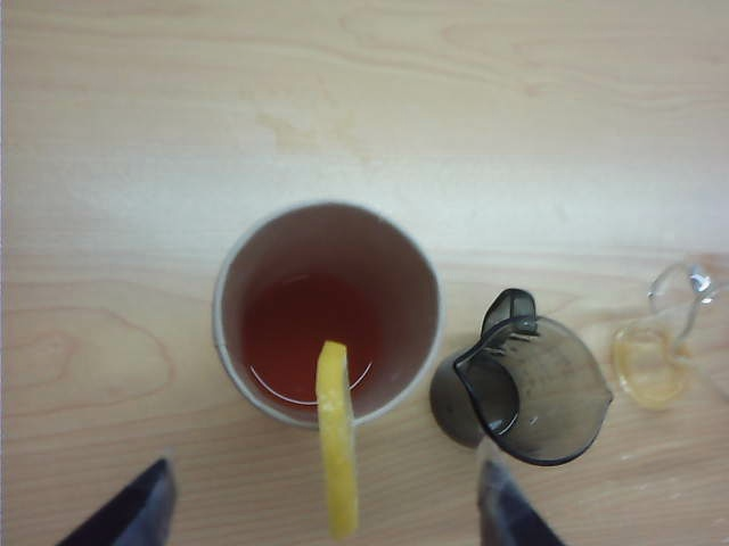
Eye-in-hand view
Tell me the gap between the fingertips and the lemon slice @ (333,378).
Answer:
Measured from the fingertips, the lemon slice is 1.6 inches away.
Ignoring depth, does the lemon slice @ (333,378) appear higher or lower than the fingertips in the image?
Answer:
The lemon slice @ (333,378) is higher in the image.
